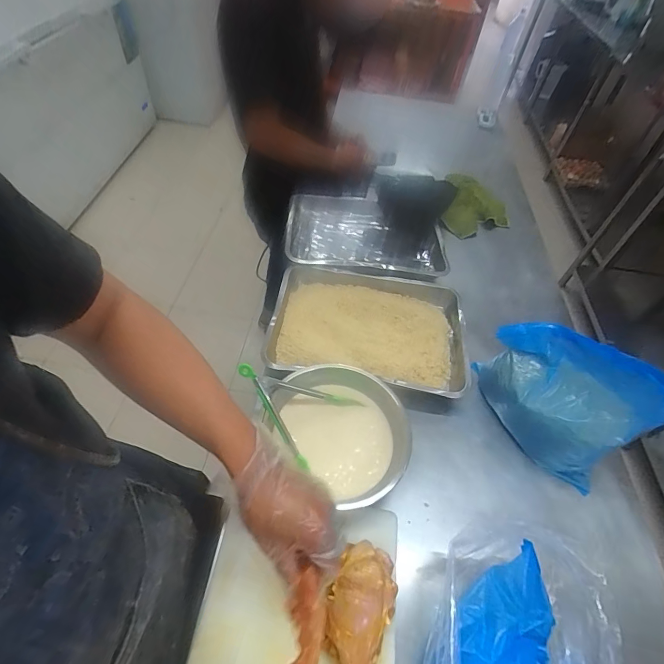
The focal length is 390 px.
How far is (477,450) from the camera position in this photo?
70.0cm

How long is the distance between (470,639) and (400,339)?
47.3 centimetres

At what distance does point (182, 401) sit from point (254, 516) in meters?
0.141

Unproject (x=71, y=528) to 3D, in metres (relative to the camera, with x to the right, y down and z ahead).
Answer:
(-0.167, 0.126, 0.248)

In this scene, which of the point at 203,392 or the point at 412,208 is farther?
the point at 412,208

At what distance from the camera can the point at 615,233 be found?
2163 millimetres

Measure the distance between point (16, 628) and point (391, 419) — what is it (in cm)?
51.4

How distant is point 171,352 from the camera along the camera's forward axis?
1.365ft

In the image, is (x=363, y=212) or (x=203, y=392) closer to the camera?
(x=203, y=392)

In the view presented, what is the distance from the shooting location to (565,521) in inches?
24.10

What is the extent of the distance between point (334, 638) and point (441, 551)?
195 millimetres

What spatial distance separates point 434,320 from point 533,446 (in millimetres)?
302

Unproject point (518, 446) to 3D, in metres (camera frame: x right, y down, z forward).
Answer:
(0.336, 0.207, 0.694)

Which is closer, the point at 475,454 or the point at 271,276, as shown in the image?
the point at 475,454

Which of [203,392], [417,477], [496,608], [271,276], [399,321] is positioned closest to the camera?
[203,392]

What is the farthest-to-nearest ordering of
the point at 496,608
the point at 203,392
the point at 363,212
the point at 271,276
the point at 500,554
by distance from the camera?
the point at 271,276 > the point at 363,212 > the point at 500,554 > the point at 496,608 > the point at 203,392

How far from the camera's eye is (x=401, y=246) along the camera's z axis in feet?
3.346

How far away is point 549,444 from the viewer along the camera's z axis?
0.630 metres

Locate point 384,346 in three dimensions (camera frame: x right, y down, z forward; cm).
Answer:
(10.3, 2.8, 76.1)

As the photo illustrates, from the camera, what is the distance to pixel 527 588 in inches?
19.04

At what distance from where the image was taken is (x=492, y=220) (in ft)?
3.668

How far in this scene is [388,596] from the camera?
49.1cm

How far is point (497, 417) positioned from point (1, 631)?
70.7cm
